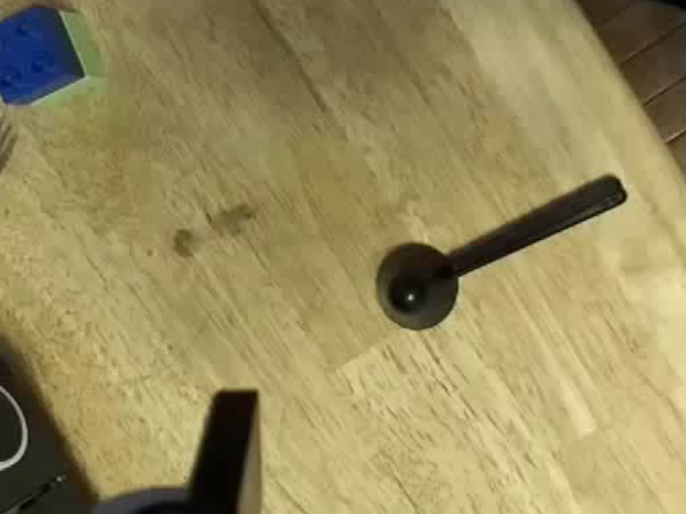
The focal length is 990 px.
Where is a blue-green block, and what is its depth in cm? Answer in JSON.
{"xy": [31, 58], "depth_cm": 41.7}
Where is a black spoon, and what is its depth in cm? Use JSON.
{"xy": [417, 288], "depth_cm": 41.8}
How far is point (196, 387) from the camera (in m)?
0.459
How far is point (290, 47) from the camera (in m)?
0.423
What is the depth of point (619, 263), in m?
0.404
